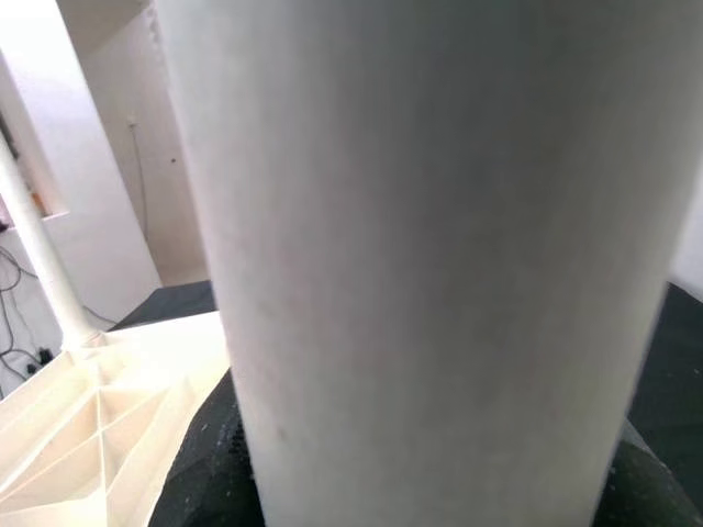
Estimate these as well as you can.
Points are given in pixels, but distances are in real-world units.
<question>Measure how far point (232, 499) and point (493, 17) are from each other. Round it.</question>
<answer>Roughly 7 cm in a straight line.</answer>
<question>Estimate the real-world distance between point (527, 154) and point (361, 258). Round it.</question>
<answer>Around 2 cm, point to point.</answer>
<question>What's the range from the camera to the leg located at (428, 253)? Round it.</question>
<answer>It's roughly 5 cm from the lens.</answer>
